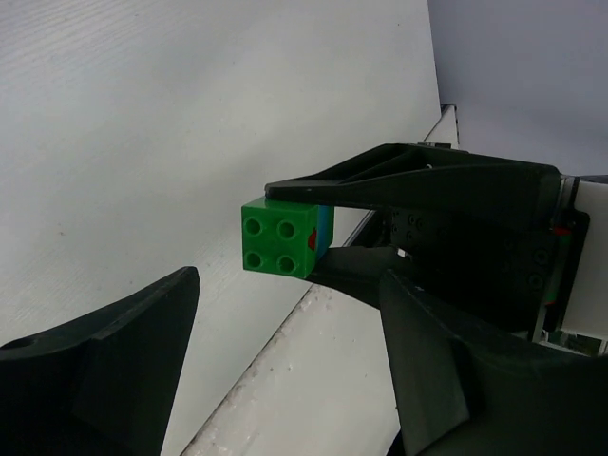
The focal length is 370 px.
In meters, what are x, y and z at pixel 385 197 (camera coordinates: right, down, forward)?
(0.037, -0.016, 0.162)

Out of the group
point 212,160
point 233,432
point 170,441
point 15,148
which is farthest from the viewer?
point 233,432

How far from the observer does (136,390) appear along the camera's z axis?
94 millimetres

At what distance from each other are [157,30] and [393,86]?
0.37 metres

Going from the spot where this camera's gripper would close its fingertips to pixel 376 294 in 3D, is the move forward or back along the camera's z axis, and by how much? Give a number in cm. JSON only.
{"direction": "forward", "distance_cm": 2.8}

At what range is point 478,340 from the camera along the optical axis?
7.8cm

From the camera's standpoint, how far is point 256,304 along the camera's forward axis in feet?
1.41

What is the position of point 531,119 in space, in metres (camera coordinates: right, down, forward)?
(0.411, -0.204, 0.653)

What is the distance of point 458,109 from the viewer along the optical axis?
0.72 metres

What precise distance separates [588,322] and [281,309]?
0.36 metres

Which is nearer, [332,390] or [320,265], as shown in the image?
[320,265]

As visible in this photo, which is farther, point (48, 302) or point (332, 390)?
point (332, 390)

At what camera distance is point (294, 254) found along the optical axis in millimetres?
168

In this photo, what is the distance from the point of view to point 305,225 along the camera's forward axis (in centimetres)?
16.4

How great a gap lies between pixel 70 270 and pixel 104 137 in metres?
0.10

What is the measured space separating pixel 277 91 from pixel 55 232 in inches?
9.57

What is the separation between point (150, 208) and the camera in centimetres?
30.9

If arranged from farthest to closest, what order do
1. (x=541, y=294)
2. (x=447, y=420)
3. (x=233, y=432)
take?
(x=233, y=432) > (x=541, y=294) > (x=447, y=420)

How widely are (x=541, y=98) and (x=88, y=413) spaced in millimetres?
755

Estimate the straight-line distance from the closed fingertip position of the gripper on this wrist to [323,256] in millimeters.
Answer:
54

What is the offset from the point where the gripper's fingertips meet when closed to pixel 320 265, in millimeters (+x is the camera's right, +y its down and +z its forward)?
(16, -1, 39)

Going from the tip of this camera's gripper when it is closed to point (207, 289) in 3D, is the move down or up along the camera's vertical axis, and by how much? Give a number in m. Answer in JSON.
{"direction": "down", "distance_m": 0.038}

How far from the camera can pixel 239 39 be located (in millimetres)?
337

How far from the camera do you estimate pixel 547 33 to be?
55.3 cm

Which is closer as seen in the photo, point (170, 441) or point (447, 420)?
point (447, 420)

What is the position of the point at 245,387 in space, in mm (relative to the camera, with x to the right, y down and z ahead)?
(-66, 184, 445)

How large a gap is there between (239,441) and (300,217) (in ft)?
1.32
